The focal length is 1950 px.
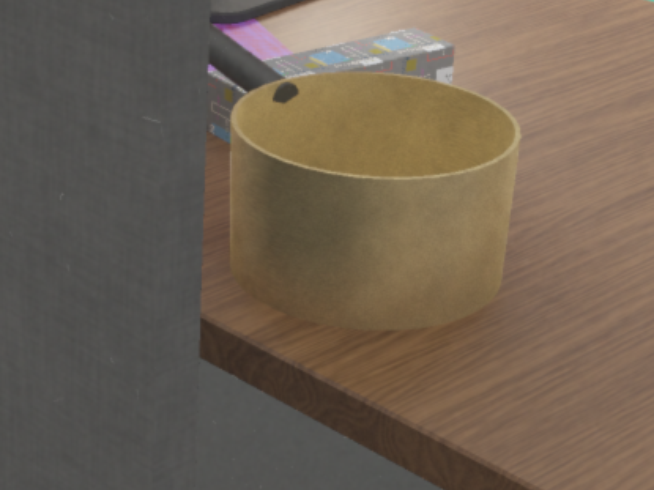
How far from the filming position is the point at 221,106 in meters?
1.35

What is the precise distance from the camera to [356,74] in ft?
4.00

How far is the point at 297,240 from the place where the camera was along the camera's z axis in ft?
3.61

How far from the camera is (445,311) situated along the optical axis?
112.1cm

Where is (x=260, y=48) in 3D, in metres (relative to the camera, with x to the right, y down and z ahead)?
(-0.052, -0.156, 1.536)

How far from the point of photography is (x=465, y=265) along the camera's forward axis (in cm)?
111.6

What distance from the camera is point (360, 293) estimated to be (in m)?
1.10

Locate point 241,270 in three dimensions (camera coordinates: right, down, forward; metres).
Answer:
(-0.050, 0.015, 1.147)

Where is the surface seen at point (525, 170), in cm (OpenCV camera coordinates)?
(13.5, -5.1, 133.8)

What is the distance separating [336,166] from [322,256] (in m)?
0.16

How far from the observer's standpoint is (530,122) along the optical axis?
1.42 m

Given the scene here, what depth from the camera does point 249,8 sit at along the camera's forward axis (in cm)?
159.2

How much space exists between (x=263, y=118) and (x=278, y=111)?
1.3cm

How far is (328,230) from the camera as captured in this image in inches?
42.85

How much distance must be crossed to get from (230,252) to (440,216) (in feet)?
0.48
